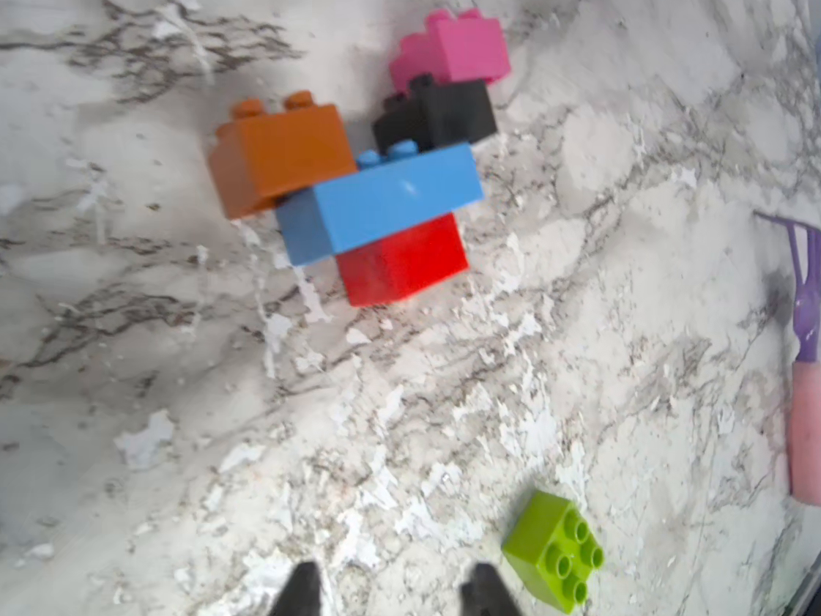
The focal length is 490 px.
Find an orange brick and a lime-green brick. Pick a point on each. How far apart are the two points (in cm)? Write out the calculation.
Orange brick: at (277, 154), depth ≈ 13.2 cm
Lime-green brick: at (555, 554), depth ≈ 20.1 cm
Gap across the image ≈ 16.5 cm
Depth gap = 20.1 − 13.2 = 6.9 cm
Total distance = √(gap across the image² + depth gap²) = √(16.5² + 6.9²) = 17.9 cm
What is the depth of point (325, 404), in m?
0.171
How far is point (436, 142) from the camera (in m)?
0.165
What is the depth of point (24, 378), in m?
0.125
